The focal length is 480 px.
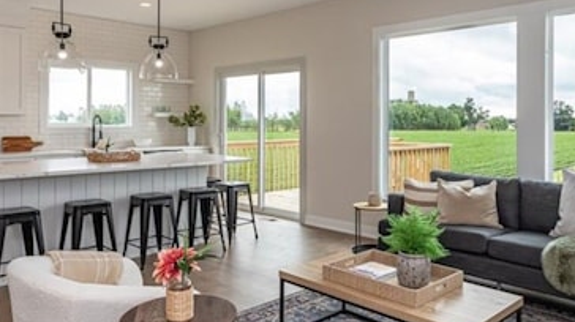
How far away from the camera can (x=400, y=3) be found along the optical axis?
202 inches

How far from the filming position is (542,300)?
11.7ft

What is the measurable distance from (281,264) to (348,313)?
4.21ft

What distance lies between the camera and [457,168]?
4960mm

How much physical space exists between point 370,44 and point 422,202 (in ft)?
6.87

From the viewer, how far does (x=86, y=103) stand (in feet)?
23.3

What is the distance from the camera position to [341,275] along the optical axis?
110 inches

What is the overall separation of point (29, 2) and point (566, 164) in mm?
6347

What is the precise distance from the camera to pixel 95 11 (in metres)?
6.62

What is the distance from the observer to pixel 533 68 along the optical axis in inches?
166

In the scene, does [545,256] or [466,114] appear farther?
[466,114]

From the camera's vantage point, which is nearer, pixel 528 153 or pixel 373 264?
pixel 373 264

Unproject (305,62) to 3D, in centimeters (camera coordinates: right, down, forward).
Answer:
(25, -129, 616)

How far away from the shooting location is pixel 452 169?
5.01 m

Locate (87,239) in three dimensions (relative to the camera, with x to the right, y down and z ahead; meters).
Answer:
(-1.88, 0.72, 4.78)

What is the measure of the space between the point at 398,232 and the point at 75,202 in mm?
2946

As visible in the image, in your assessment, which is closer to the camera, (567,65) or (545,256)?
(545,256)

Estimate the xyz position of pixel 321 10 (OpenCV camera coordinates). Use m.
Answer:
(0.44, -1.91, 5.93)

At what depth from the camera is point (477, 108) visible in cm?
476

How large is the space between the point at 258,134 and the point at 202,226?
2.06 m

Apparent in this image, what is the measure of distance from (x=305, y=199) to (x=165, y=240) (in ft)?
6.21

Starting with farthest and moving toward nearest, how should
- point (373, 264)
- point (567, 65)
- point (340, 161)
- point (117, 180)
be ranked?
point (340, 161)
point (117, 180)
point (567, 65)
point (373, 264)

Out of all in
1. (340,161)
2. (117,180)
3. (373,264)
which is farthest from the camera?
(340,161)
